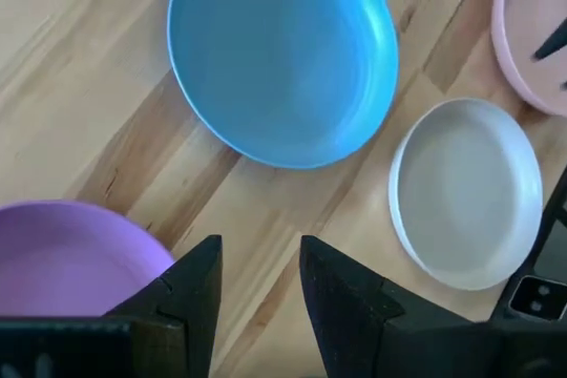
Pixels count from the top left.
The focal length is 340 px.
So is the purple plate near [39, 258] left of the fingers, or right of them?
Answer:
From what I can see, left.
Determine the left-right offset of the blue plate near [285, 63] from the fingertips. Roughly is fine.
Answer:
Just about 3cm to the right.
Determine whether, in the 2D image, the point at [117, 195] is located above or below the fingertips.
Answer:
The point at [117, 195] appears above the fingertips in the 2D image.
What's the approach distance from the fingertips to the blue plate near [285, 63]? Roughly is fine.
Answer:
22cm from the fingertips.
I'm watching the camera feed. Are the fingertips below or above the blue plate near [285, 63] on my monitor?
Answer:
The fingertips appear below the blue plate near [285, 63] in the picture.
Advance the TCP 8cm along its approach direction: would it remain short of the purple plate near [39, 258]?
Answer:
yes
